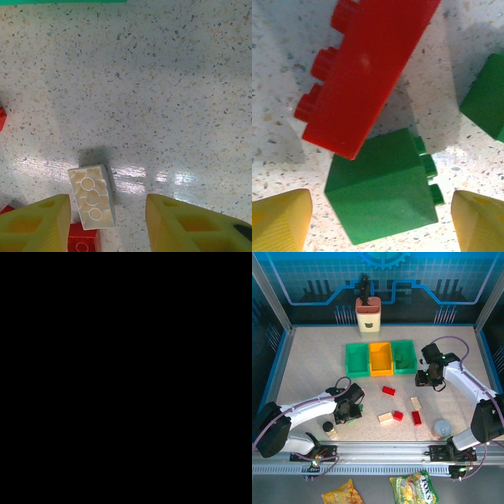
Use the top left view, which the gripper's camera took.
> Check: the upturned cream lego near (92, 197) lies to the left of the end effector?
yes
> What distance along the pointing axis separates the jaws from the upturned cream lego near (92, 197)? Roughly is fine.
Approximately 3 inches.
